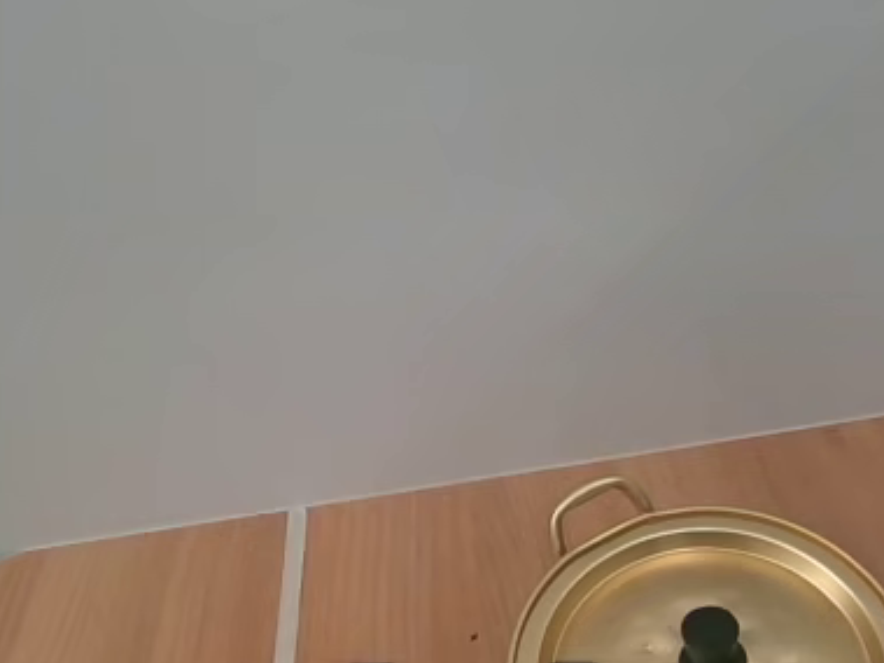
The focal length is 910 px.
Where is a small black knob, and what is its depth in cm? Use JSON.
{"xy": [712, 657], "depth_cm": 35.5}
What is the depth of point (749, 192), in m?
0.446
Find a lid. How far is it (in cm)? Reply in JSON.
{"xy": [759, 657], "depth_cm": 37.4}
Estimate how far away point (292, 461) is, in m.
0.540
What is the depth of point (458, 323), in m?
0.483
